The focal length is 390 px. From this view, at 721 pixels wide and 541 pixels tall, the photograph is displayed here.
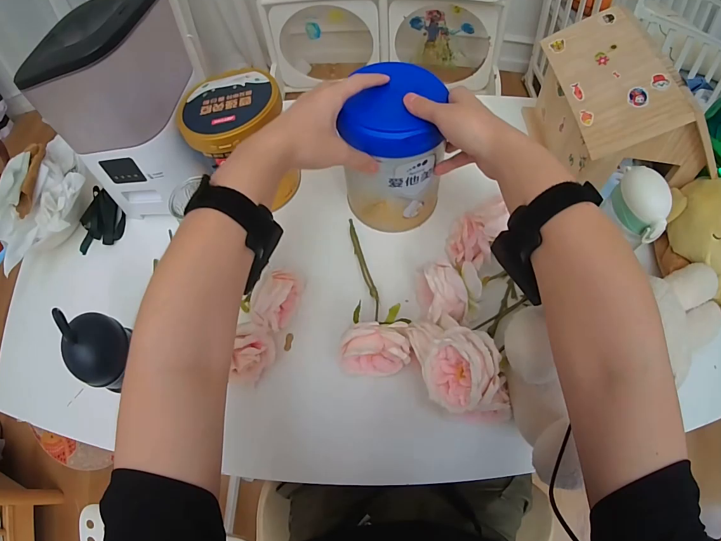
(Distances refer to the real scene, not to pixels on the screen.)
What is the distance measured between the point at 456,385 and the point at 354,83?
31.3 cm

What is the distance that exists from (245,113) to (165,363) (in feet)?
0.997

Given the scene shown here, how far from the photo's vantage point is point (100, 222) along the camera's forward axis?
53.0 centimetres

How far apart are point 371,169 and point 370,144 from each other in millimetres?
29

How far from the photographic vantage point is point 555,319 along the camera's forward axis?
24.4 centimetres

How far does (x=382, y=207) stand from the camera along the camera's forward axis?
47.6cm

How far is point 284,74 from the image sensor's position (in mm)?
1600

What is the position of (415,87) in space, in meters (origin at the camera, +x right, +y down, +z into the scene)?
(0.060, -0.194, 0.380)

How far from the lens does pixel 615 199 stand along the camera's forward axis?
35.5 cm

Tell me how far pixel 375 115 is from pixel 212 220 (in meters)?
0.209

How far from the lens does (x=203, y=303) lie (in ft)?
0.756

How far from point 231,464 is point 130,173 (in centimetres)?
39.4

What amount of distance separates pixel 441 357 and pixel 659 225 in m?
0.275

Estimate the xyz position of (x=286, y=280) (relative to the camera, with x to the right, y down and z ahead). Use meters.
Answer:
(-0.084, 0.012, 0.441)

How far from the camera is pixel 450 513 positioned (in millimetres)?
499

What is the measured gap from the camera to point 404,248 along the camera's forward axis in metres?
0.511

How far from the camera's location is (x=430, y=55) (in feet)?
4.776

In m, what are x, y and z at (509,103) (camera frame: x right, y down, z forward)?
(0.279, -0.304, 0.638)
